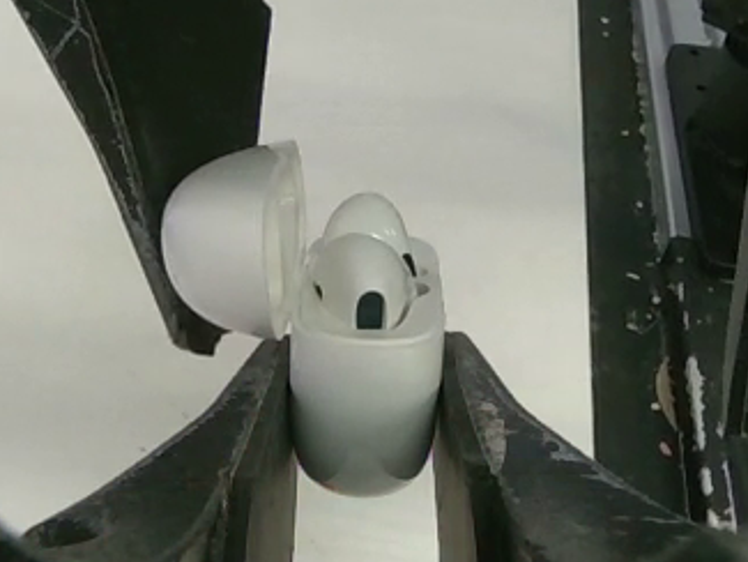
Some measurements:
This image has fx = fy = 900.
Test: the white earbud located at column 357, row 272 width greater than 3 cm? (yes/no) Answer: No.
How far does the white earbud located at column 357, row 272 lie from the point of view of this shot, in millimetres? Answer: I'd say 119 mm.
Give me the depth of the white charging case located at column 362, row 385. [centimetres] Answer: That's 11.0 cm.
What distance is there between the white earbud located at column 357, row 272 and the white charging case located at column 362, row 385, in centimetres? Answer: About 1.6 cm, straight-line.
